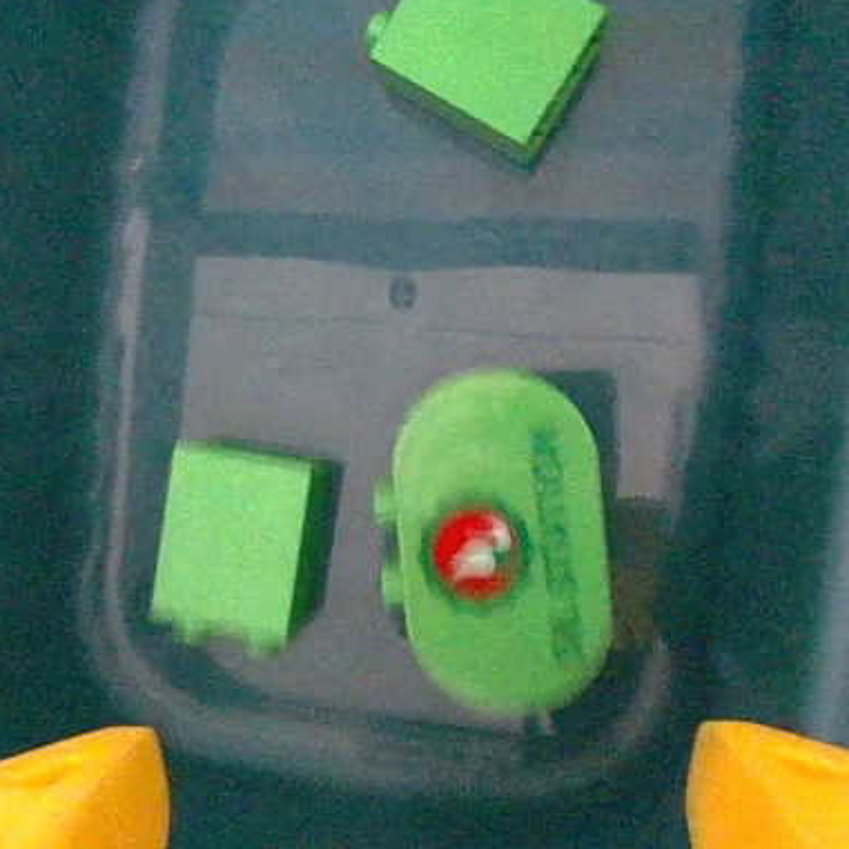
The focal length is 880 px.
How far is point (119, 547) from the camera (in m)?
0.206
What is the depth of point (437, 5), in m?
0.179
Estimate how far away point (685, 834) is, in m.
0.157
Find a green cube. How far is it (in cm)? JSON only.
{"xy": [246, 515], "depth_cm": 18.6}
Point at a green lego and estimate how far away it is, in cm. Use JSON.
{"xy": [489, 43], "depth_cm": 17.7}
